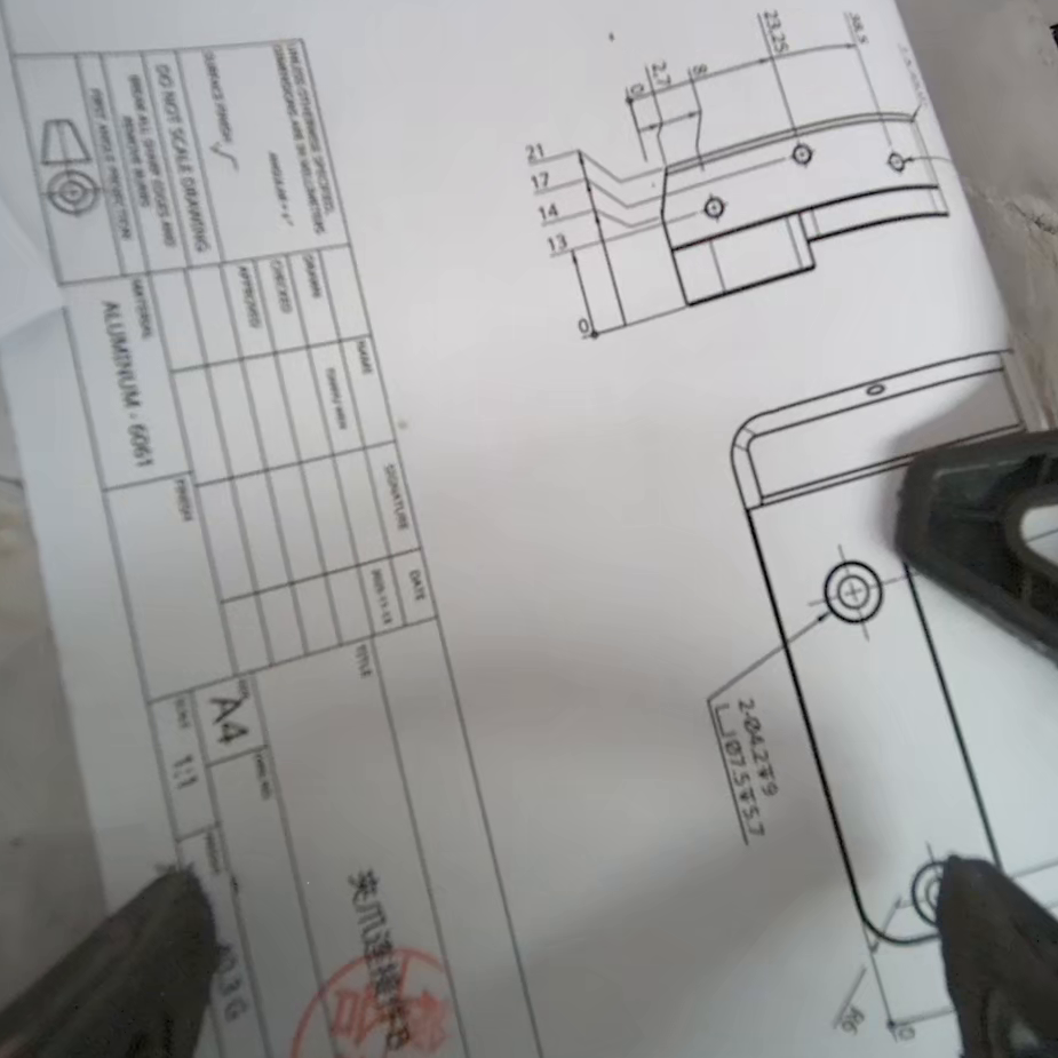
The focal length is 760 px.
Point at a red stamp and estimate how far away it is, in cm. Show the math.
Pixel: (375, 1026)
Endpoints: (294, 1037), (451, 1037)
Size in the image = 451 - 294 = 157 px
Actual size ≈ 2.1 cm
Distance = focal length · actual size / size in the image = 760 · 2.1 / 157 = 10.2 cm
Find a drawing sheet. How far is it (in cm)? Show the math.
Pixel: (444, 106)
Endpoints: (36, 529), (1005, 336)
Size in the image = √((1005 - 36)² + (529 - 336)²) = 988 px
Actual size ≈ 15.2 cm
Distance = focal length · actual size / size in the image = 760 · 15.2 / 988 = 11.7 cm
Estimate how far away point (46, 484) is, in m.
0.097
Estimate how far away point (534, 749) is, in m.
0.116
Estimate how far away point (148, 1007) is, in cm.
8.0
